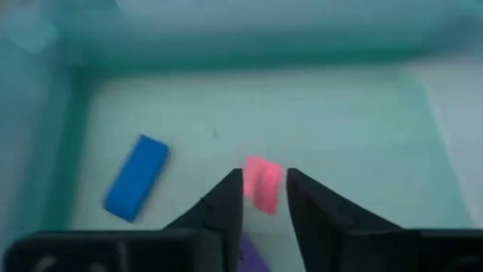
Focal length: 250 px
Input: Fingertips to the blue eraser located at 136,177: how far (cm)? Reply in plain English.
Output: Something like 8.6 centimeters.
